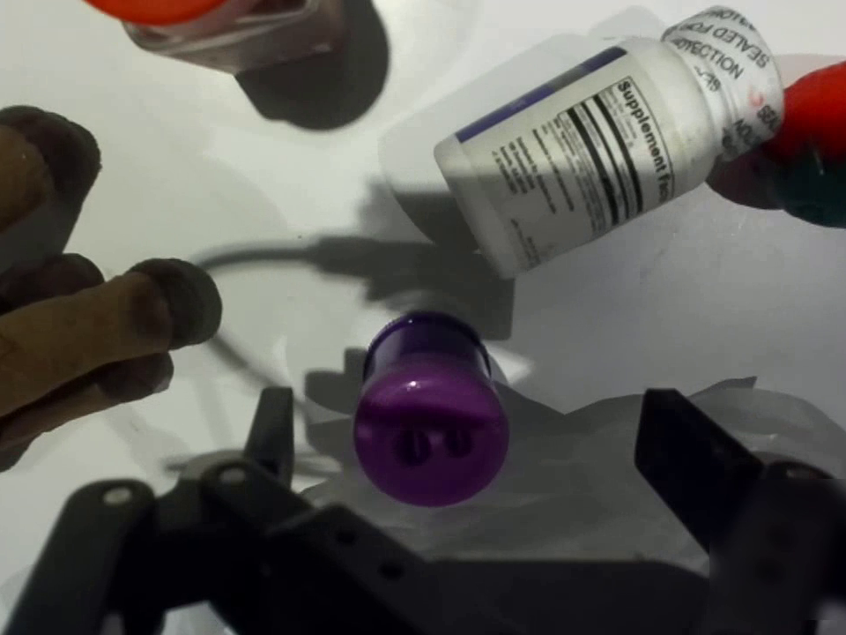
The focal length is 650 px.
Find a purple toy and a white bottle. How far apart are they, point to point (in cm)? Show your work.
Purple toy: pixel (432, 424), depth ≈ 18.0 cm
White bottle: pixel (608, 142), depth ≈ 16.6 cm
Offset in the image plane ≈ 8.6 cm
Depth offset = 18.0 − 16.6 = 1.4 cm
Total distance = √(offset in the image plane² + depth offset²) = √(8.6² + 1.4²) = 8.7 cm
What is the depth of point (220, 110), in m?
0.219
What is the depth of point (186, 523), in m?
0.110
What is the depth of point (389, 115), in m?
0.214
